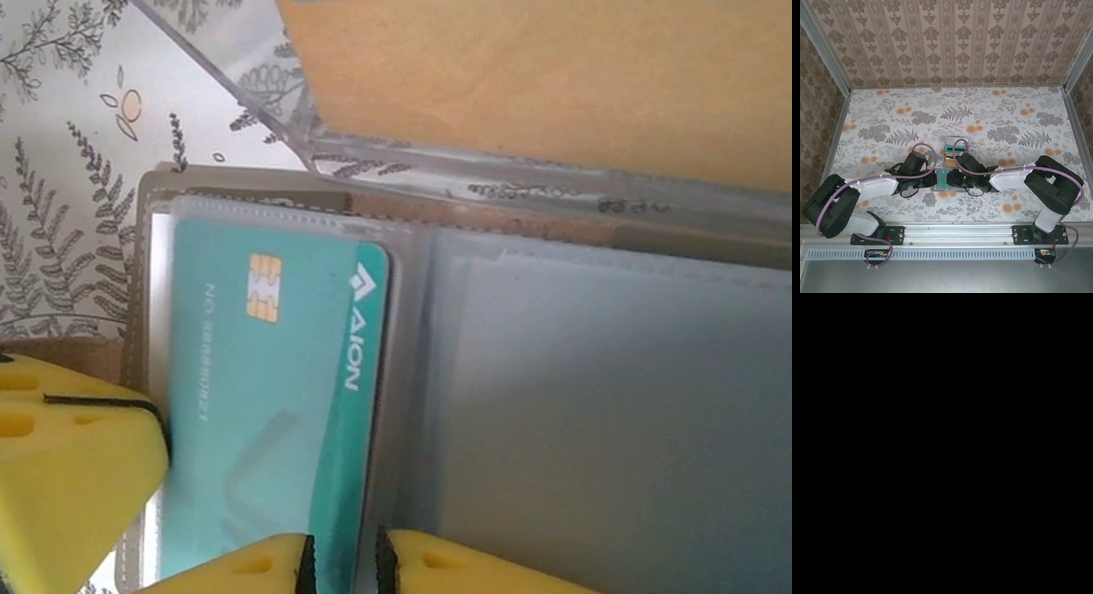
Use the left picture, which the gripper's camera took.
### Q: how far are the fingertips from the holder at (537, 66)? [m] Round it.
approximately 0.07 meters

